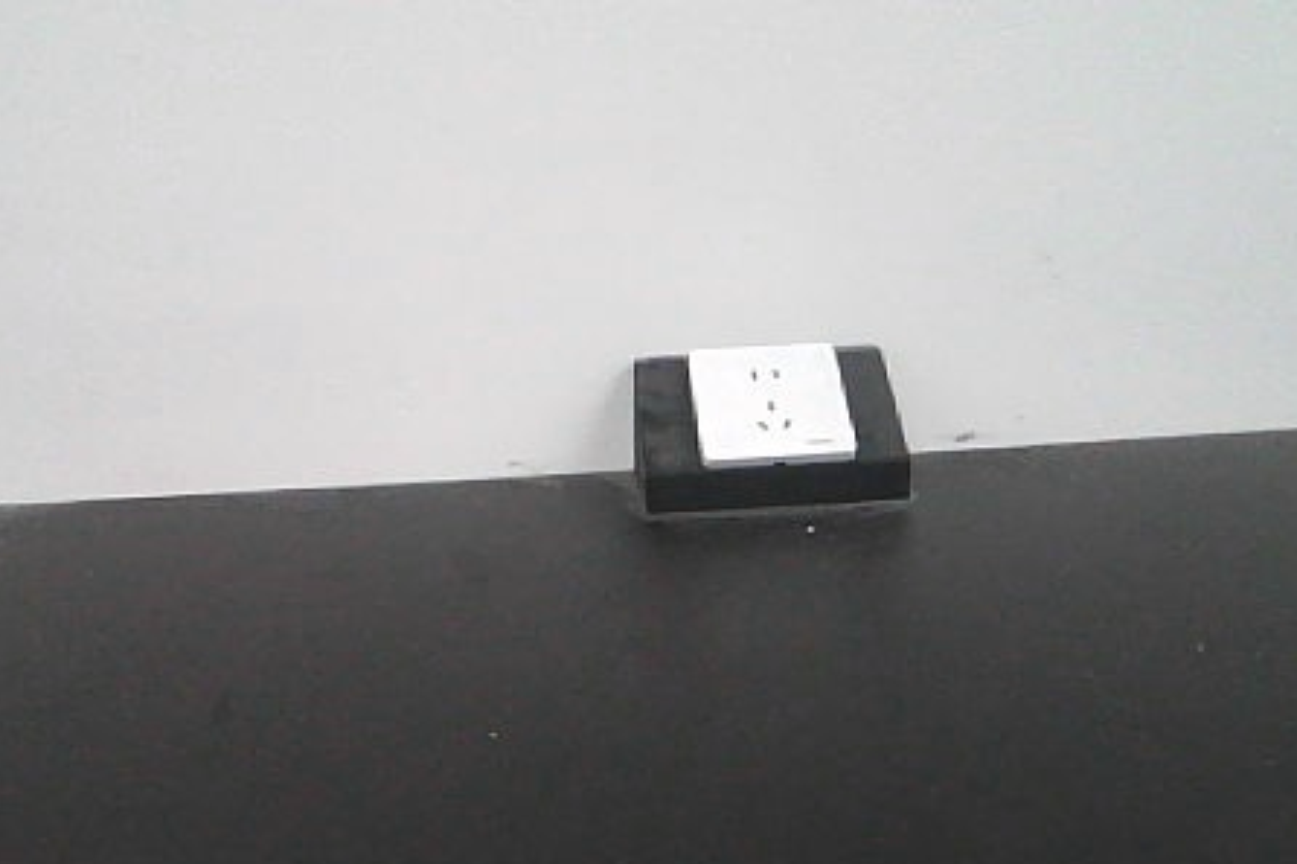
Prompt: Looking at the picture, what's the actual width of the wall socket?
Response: 8.3 cm

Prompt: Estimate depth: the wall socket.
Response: 80.9 cm

